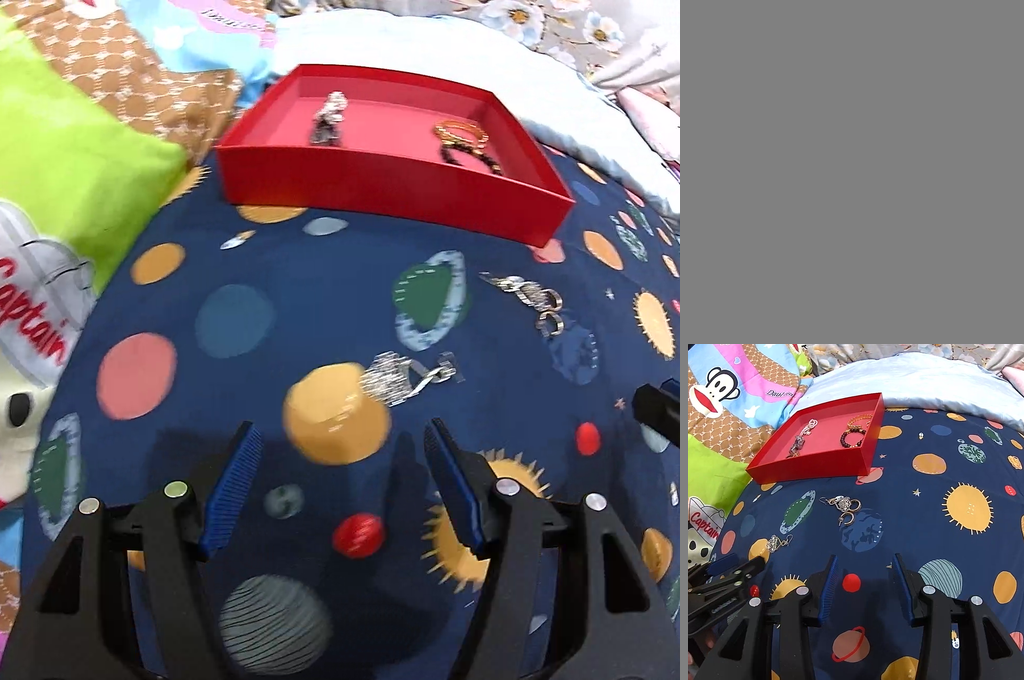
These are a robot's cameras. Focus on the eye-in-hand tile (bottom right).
From where the picture was taken, the silver filigree earring at [776, 543] is about 205 mm away.
From where the picture was taken, the red tray at [811, 468] is about 230 mm away.
Seen from the camera, pixel [756, 546] lies at a depth of 212 mm.
Pixel [901, 540] is at a depth of 165 mm.
When pixel [845, 465] and pixel [758, 418] are compared by camera distance, the farther is pixel [758, 418].
Seen from the camera, pixel [944, 484] lies at a depth of 187 mm.
Taking depth into account, the silver filigree earring at [776, 543] and the red tray at [811, 468] are 118 mm apart.
Comparing pixel [844, 426] and pixel [737, 555], the smaller distance from the camera belongs to pixel [737, 555].
